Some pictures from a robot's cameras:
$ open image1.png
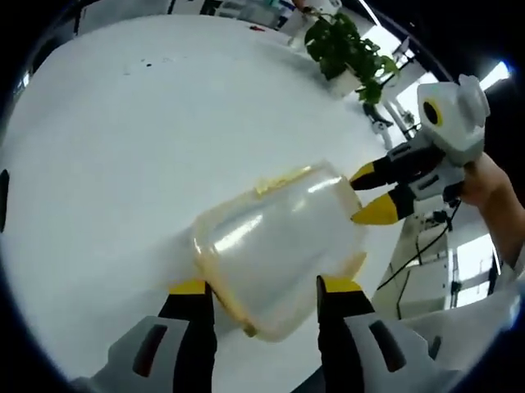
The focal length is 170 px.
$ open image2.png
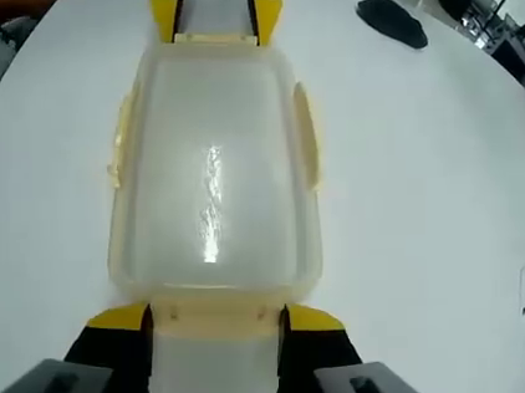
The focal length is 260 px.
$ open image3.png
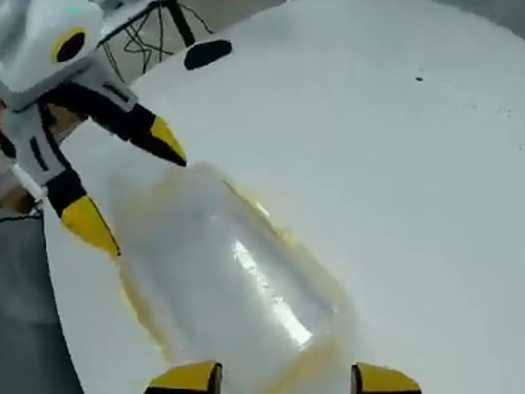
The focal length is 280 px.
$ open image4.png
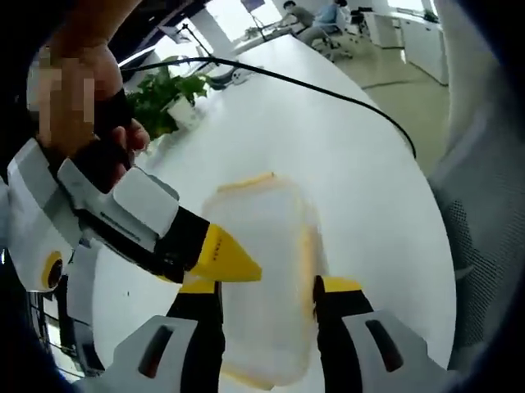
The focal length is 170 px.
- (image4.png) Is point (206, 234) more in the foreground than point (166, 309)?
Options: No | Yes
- Yes
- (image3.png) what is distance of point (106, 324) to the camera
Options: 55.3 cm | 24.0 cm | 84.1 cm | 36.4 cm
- 24.0 cm
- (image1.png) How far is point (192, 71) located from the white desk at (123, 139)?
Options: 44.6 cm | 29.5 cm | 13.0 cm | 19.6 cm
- 19.6 cm
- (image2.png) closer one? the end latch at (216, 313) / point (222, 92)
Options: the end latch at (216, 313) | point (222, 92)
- the end latch at (216, 313)
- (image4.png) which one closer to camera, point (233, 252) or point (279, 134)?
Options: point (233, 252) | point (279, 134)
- point (233, 252)
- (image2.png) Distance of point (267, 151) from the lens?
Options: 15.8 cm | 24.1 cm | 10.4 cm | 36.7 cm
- 15.8 cm
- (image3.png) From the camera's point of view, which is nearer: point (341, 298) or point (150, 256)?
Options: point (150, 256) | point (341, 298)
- point (341, 298)
